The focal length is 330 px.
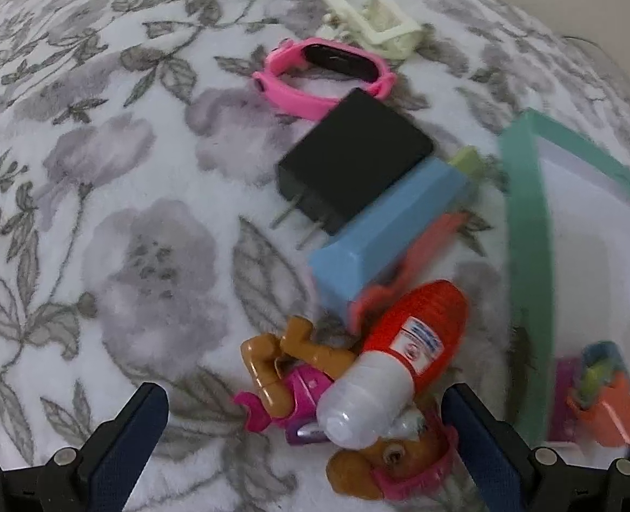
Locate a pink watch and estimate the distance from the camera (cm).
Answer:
(326,78), 16.1 cm

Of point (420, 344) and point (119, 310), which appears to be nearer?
point (420, 344)

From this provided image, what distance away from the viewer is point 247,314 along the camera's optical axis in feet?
0.40

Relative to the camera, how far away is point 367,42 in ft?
0.51

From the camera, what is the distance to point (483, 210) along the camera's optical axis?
0.15 metres

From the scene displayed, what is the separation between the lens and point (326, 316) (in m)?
0.12

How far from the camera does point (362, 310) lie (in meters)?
0.10

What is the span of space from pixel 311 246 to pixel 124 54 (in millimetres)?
165

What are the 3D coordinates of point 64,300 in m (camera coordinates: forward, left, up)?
(0.113, 0.108, -0.016)

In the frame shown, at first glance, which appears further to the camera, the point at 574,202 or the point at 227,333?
the point at 574,202

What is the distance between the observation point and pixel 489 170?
0.16 metres

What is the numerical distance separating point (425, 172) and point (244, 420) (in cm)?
10.9

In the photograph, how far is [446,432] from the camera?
90 mm

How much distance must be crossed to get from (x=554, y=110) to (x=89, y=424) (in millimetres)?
331

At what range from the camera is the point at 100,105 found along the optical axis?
0.14m

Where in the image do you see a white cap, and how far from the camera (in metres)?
(393, 364), 0.082 metres

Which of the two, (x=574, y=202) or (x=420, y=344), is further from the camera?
(x=574, y=202)

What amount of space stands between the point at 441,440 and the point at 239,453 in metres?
0.07

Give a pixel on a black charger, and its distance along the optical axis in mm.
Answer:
(353, 164), 115 mm

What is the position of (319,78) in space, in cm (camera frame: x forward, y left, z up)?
(16.0, -0.3, 9.6)
